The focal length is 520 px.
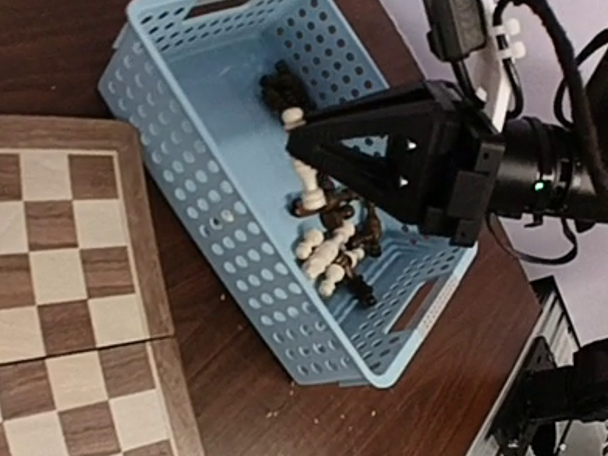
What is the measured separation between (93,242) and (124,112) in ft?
0.33

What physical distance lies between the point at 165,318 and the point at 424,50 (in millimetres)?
575

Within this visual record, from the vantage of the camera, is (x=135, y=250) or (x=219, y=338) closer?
(x=135, y=250)

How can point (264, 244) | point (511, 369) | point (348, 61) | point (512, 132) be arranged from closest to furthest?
point (512, 132) → point (264, 244) → point (348, 61) → point (511, 369)

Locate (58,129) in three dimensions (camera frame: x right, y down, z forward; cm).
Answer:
(-15.3, -6.2, 29.8)

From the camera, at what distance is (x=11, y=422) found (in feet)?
0.74

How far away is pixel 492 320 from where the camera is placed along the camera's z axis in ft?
1.95

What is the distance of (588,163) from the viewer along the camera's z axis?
0.26 metres

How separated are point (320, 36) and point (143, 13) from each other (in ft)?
0.64

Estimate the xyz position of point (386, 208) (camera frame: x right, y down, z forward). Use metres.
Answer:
(0.045, -0.011, 0.283)

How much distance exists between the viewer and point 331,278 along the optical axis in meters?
0.42

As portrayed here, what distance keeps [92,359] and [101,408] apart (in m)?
0.03

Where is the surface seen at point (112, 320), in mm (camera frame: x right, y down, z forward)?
(-110, 51, 282)

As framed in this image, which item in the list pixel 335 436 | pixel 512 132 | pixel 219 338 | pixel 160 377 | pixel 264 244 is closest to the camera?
pixel 512 132

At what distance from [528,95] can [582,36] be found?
0.379 ft

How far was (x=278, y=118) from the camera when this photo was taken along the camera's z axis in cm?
46.0

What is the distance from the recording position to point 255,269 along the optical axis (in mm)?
333

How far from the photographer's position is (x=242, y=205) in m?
0.31

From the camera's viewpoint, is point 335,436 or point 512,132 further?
point 335,436

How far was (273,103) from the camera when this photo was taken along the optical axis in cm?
45.0

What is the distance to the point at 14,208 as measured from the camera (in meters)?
0.27

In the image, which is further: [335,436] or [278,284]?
[335,436]

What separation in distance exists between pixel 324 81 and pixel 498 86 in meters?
0.25
